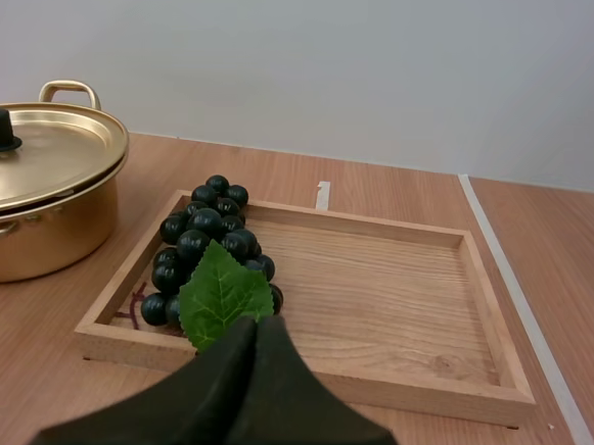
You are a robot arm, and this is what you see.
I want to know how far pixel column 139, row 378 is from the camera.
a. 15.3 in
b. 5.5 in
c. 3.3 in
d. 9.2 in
d. 9.2 in

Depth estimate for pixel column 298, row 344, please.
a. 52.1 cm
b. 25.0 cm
b. 25.0 cm

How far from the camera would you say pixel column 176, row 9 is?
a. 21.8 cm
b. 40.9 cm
b. 40.9 cm

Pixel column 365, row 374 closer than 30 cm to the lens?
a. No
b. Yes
b. Yes

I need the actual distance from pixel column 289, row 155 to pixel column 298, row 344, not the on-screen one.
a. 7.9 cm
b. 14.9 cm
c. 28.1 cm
c. 28.1 cm

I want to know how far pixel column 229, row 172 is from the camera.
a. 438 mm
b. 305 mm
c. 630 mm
a. 438 mm

